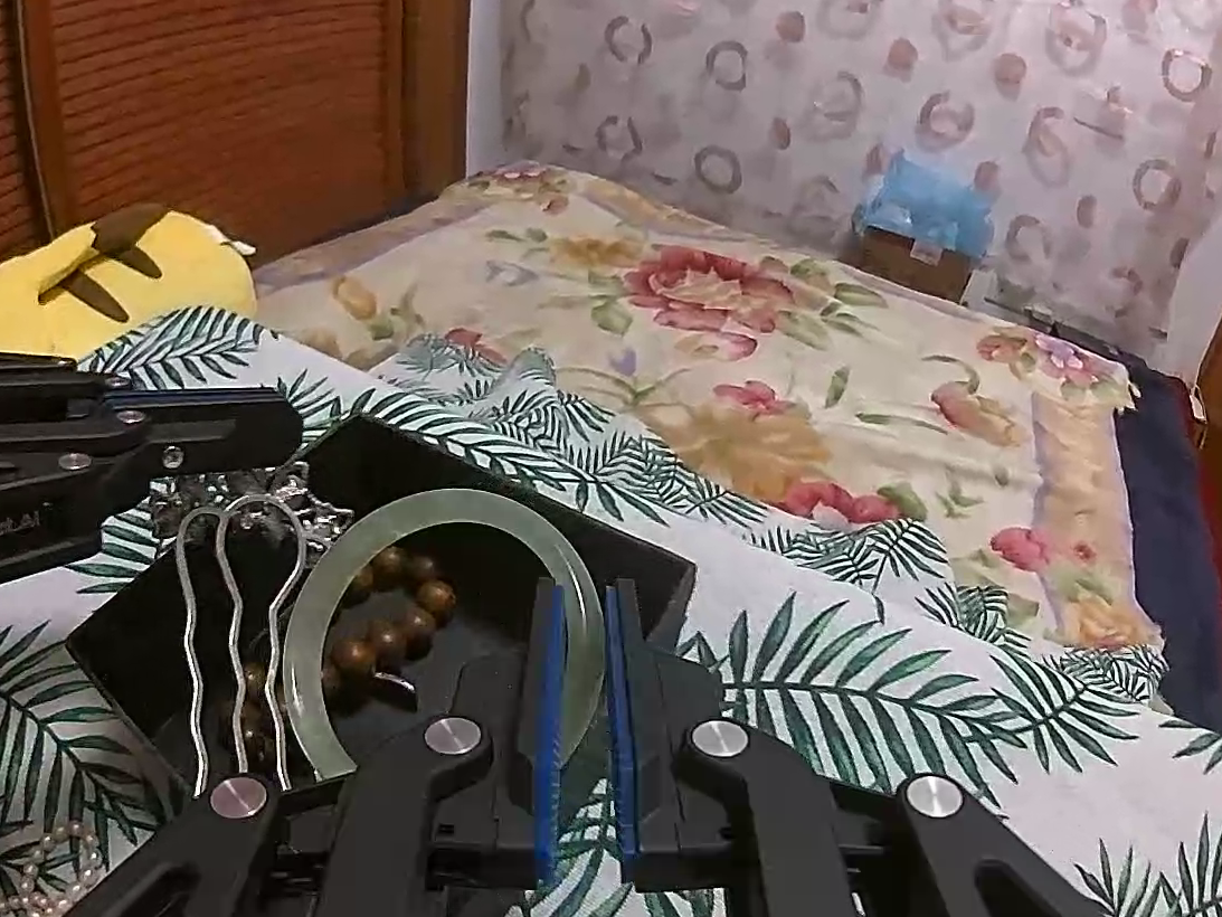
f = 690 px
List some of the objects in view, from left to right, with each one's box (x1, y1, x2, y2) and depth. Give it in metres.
1. black tray: [67, 417, 694, 809], 0.163 m
2. floral bed sheet: [257, 167, 1158, 650], 0.898 m
3. cardboard box: [844, 227, 976, 303], 1.542 m
4. blue plastic bag: [856, 150, 993, 259], 1.629 m

